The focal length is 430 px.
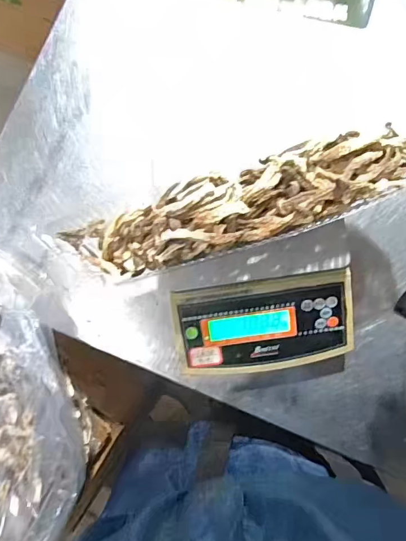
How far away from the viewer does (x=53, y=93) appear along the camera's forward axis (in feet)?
1.722

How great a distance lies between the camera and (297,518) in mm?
258

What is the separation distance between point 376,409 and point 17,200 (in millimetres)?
489

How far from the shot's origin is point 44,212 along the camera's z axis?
1.714ft

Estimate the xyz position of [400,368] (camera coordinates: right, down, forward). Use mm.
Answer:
(229, 113, 503)

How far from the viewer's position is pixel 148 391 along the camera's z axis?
3.159 ft

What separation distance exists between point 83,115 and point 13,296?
23.2 centimetres

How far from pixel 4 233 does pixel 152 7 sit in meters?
0.338

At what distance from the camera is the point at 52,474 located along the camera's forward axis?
1.514ft

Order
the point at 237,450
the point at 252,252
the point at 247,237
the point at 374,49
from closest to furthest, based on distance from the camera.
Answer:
the point at 247,237
the point at 252,252
the point at 237,450
the point at 374,49

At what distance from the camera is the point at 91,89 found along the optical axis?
0.525 metres

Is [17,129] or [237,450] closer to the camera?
[237,450]

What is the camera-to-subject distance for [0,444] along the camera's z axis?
0.491 metres

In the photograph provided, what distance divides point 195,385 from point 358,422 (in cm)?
19.0

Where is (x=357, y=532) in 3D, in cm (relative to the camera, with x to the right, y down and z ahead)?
(8.5, 14.3, 24.4)

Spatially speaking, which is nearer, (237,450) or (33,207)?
(237,450)

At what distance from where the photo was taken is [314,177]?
14.37 inches

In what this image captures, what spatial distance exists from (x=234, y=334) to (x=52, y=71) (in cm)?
39.1

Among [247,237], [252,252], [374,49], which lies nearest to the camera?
[247,237]

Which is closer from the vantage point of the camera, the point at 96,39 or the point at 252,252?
the point at 252,252

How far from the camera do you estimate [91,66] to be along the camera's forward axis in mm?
526

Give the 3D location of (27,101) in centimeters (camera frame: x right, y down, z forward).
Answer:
(-21.8, -21.1, 52.8)

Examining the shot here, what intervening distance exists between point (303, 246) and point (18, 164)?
357mm
